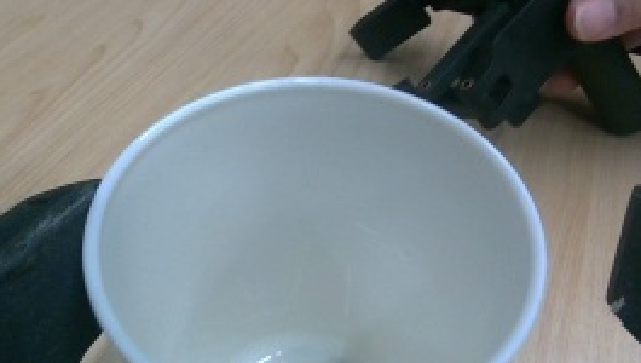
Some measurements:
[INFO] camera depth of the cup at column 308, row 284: 146 mm
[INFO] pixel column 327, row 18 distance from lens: 338 mm
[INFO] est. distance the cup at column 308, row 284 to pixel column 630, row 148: 196 mm
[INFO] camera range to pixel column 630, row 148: 258 mm
